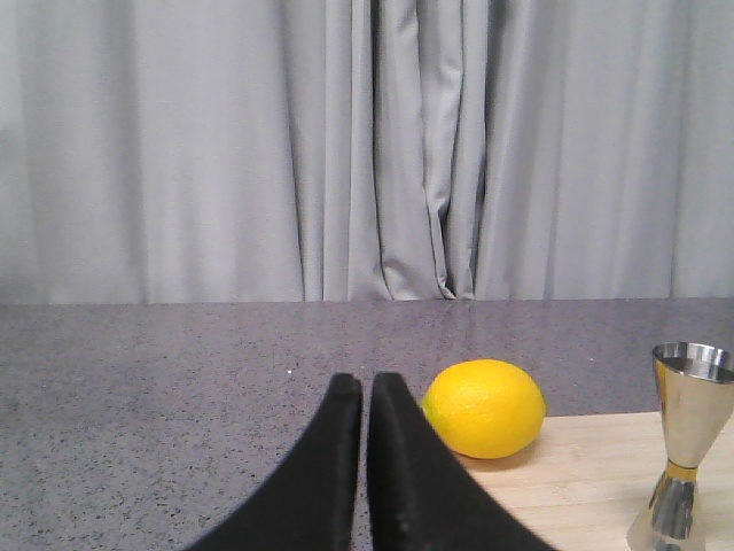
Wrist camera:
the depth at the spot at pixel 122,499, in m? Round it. 0.37 meters.
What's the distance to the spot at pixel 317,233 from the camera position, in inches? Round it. 29 inches.
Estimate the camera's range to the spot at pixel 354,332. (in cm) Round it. 66 centimeters.
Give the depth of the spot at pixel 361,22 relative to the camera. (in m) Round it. 0.65 meters.
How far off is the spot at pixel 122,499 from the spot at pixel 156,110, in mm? 473 millimeters.
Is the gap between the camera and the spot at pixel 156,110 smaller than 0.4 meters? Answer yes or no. No.
